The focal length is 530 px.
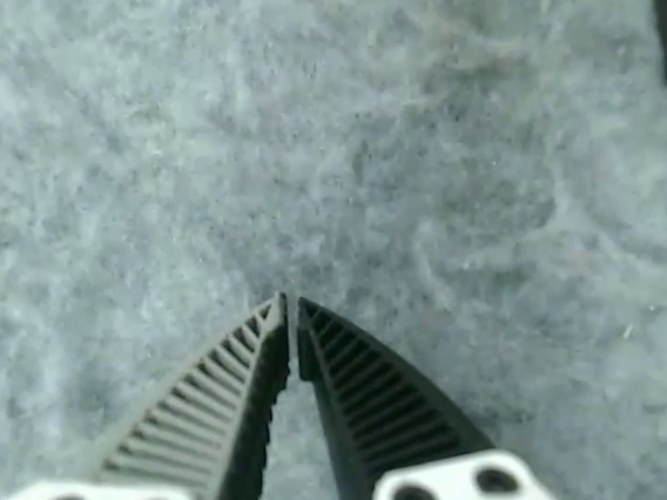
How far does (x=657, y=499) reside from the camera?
143mm

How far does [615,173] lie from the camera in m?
0.146

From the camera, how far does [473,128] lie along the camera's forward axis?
5.62 inches

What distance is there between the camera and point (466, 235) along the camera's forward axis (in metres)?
0.143

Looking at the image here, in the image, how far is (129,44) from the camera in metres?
0.139

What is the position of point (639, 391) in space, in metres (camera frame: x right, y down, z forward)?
(0.084, 0.039, 0.144)

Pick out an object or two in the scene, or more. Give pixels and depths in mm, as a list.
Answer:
- grey felt counter (147, 146): 138 mm

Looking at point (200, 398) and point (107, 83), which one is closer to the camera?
point (200, 398)

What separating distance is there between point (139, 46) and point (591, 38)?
0.399ft

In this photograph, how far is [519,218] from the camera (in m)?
0.143

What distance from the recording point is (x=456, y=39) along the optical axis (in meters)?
0.143

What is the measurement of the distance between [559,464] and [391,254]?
73mm

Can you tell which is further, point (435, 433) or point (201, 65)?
point (201, 65)

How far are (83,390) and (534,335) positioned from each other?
11.9cm

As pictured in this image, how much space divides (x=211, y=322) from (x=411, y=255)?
0.056 meters

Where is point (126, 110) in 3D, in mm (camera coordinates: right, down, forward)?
(-53, -36, 138)

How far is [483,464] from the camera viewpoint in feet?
0.247
